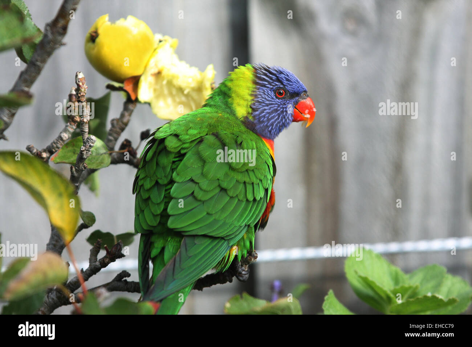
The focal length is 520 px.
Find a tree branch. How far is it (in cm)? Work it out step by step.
Location: (75, 283)
Edges: (37, 313), (121, 241)
Size in pixels = sqrt((121 - 37)**2 + (313 - 241)**2) = 111 px
Real size ~ 7.2 cm
Distance = focal length * real size / size in pixels = 520 * 7.2 / 111 = 33.7 cm
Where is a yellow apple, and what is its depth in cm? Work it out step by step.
Location: (173, 82)
Edges: (155, 36), (191, 110)
Size in pixels = sqrt((191 - 155)**2 + (110 - 36)**2) = 82 px
Real size ~ 6.8 cm
Distance = focal length * real size / size in pixels = 520 * 6.8 / 82 = 43.1 cm
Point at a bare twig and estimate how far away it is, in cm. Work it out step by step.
Location: (83, 131)
Edges: (76, 192), (82, 74)
Size in pixels = sqrt((82 - 76)**2 + (192 - 74)**2) = 118 px
Real size ~ 7.6 cm
Distance = focal length * real size / size in pixels = 520 * 7.6 / 118 = 33.5 cm
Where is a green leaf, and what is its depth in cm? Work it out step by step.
Location: (261, 306)
Edges: (224, 304), (301, 308)
Size in pixels = sqrt((301 - 224)**2 + (308 - 304)**2) = 77 px
Real size ~ 4.7 cm
Distance = focal length * real size / size in pixels = 520 * 4.7 / 77 = 31.7 cm
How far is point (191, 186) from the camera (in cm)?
39.2
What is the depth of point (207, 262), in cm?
37.3
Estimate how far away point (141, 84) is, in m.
0.414
